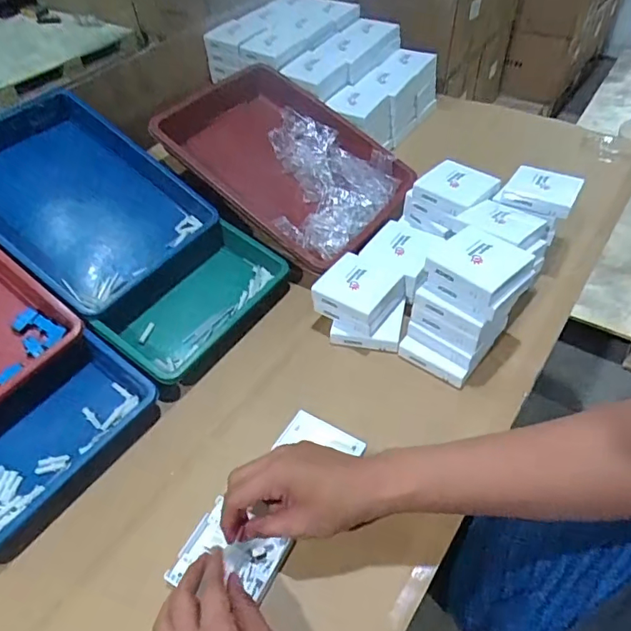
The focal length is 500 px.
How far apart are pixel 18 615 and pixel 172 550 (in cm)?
15.6

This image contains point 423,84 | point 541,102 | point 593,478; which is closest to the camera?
point 593,478

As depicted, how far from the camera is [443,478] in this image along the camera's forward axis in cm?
41.2

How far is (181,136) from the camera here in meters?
0.714

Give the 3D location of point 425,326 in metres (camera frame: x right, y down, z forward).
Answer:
(0.129, 0.013, 0.589)

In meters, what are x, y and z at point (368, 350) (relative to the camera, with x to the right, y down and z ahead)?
(0.067, 0.044, 0.628)

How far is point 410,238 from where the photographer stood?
662mm

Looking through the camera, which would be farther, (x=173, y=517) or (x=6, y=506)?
(x=173, y=517)

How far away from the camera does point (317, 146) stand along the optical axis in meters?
0.804

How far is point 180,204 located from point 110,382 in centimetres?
27.7

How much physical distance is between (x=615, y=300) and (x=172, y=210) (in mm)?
1337

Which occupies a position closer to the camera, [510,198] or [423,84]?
[510,198]

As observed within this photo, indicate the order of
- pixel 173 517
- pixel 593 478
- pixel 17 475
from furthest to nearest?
1. pixel 173 517
2. pixel 17 475
3. pixel 593 478

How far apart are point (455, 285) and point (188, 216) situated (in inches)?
15.69

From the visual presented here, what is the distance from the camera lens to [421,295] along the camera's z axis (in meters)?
0.578

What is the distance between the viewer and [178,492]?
0.588 meters

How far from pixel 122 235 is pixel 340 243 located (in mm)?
310

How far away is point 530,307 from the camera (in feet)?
2.158

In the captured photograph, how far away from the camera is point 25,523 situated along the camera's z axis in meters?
0.508

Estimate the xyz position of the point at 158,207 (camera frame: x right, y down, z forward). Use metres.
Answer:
(-0.227, -0.156, 0.723)

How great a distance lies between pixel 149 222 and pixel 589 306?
129.2 cm

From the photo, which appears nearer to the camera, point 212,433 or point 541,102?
point 212,433

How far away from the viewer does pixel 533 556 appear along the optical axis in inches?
17.44
